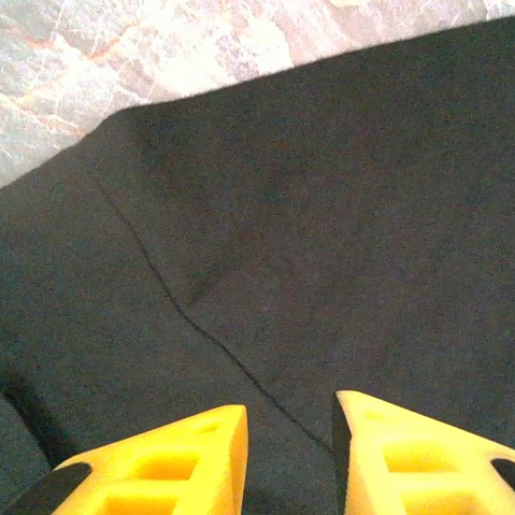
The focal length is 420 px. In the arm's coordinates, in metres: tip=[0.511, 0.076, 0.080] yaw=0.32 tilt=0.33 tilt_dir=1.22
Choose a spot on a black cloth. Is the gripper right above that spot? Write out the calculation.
Black cloth: at (392, 222)
Going straight down, the gripper lands at: (254, 322)
Offset right in the picture ~ 0.053 m
Offset up in the picture ~ 0.035 m
Picture right, in the arm's axes = (cos(yaw), sin(yaw)) = (cos(0.32), sin(0.32)) = (0.949, 0.315)
Picture up, in the arm's axes = (-sin(yaw), cos(yaw)) = (-0.315, 0.949)
Move = offset right * picture right + offset up * picture up = 0.053 * (0.949, 0.315) + 0.035 * (-0.315, 0.949) = (0.039, 0.050) m
Goal = tip + move = (0.511, 0.076) + (0.039, 0.050) = (0.550, 0.126) m
Length of the move = sqrt(0.039**2 + 0.050**2) = 0.063 m
Lined up (within 0.02 m)? 0.063 >= 0.02, so no
